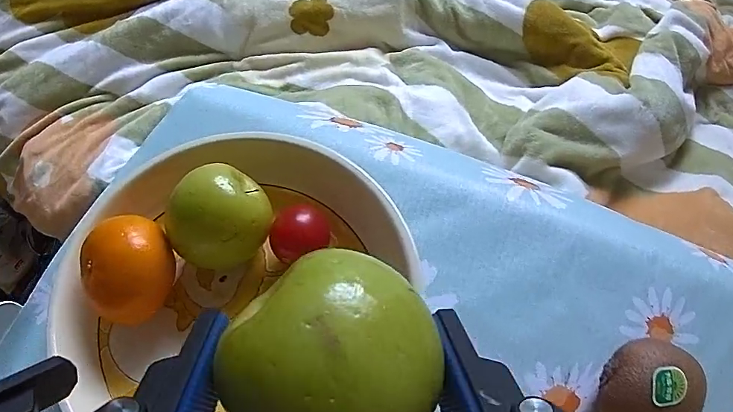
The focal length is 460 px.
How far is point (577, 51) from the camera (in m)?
0.508
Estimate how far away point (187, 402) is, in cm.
8.0
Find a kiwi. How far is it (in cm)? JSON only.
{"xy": [652, 381], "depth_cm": 15.5}
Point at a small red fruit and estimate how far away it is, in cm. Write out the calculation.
Pixel: (300, 229)
Edge pixels: (269, 243), (326, 218)
Size in the image = sqrt((326 - 269)^2 + (243 - 218)^2) = 62 px
True size: about 3.1 cm
Depth = focal length * true size / size in the image = 460 * 3.1 / 62 = 23.0 cm
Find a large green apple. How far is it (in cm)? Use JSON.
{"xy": [329, 367], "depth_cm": 8.2}
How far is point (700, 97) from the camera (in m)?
0.497
